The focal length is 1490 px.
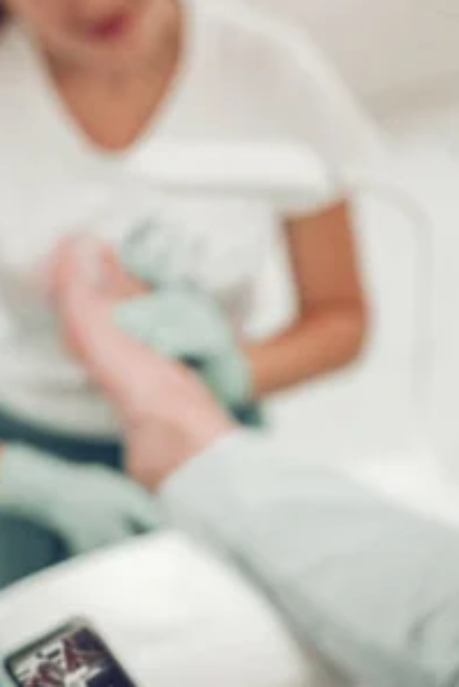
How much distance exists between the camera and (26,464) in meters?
1.35

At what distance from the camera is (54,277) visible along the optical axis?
1.37 meters

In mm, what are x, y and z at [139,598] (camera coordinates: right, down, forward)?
(-66, 187, 1094)

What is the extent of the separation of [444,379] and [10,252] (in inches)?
44.6

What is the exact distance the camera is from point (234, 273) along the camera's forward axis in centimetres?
146

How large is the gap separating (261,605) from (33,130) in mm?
529

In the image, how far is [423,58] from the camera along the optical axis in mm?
2876

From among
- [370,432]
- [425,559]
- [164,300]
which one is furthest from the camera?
[370,432]

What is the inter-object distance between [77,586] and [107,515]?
25cm

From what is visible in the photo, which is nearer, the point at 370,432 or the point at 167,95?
the point at 167,95

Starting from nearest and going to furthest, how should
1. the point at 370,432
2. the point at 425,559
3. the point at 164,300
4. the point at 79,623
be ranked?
1. the point at 79,623
2. the point at 425,559
3. the point at 164,300
4. the point at 370,432

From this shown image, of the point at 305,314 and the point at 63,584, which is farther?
the point at 305,314

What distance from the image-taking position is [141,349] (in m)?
1.35

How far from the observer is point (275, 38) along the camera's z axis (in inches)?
57.1

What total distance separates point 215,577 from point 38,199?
1.48ft

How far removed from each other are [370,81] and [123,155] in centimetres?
152

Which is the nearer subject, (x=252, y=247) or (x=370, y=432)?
(x=252, y=247)

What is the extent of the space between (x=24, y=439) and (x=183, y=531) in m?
0.34

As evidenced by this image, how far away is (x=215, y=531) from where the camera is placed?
1.15 m

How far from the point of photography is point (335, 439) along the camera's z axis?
2223 millimetres

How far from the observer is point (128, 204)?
1.43m

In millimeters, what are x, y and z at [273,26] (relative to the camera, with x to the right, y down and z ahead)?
(43, -309, 1477)

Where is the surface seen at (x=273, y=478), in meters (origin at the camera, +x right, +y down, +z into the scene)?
(0.03, 0.10, 1.16)
